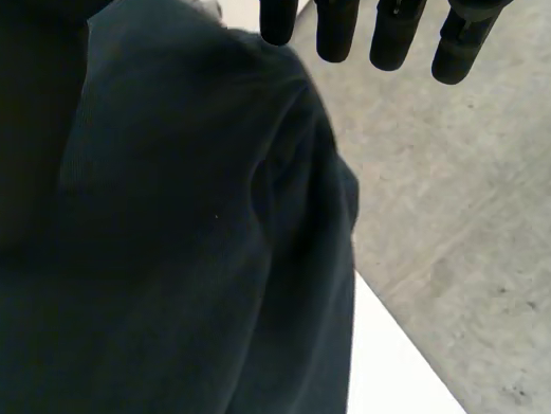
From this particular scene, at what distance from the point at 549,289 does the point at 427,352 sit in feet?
0.620

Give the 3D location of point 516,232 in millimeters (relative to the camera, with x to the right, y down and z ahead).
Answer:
(342, 36, 603)

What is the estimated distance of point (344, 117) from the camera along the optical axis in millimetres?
805

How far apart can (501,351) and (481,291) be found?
83 mm

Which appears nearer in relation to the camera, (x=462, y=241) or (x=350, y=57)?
(x=462, y=241)

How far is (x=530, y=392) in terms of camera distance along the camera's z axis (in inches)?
22.04

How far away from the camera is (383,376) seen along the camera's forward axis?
0.489 metres

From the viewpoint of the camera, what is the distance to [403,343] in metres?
0.622

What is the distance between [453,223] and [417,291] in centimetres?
12.0

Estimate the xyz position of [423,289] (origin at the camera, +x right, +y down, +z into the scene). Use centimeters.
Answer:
(23.2, 13.0, 66.4)

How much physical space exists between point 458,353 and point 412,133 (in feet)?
1.164

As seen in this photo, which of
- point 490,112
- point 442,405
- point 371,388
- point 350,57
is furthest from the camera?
point 350,57

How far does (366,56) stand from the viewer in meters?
0.800

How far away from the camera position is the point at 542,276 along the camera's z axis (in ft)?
1.890

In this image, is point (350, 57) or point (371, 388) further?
point (350, 57)

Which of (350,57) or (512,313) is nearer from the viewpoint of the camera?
(512,313)

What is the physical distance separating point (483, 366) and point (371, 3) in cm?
66.5

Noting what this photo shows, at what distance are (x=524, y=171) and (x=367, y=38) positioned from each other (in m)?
0.378

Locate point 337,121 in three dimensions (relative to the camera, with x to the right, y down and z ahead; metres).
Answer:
(0.120, -0.165, 0.811)

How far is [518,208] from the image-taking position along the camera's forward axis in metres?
0.607

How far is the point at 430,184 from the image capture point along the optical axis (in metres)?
0.687

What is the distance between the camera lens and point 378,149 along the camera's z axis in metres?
0.752

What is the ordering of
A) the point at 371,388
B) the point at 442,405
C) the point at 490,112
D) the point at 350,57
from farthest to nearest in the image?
1. the point at 350,57
2. the point at 490,112
3. the point at 442,405
4. the point at 371,388
